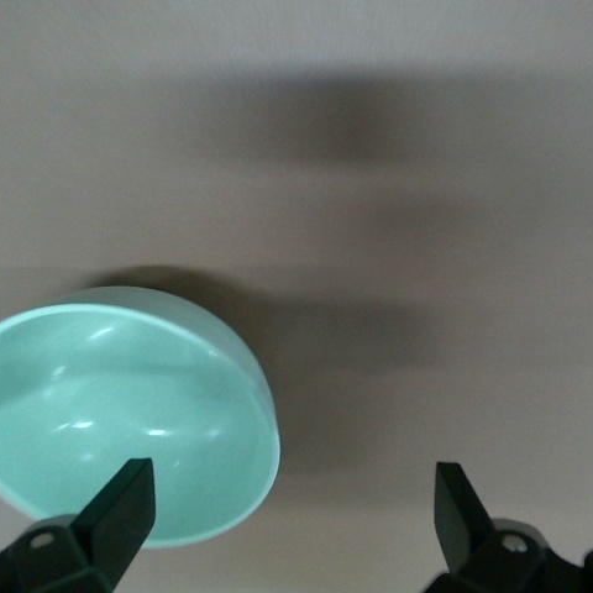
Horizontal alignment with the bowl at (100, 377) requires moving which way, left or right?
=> Left
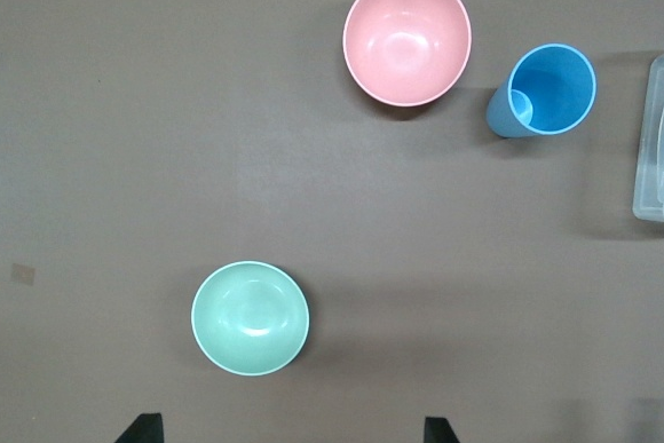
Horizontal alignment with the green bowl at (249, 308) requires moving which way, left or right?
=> Left
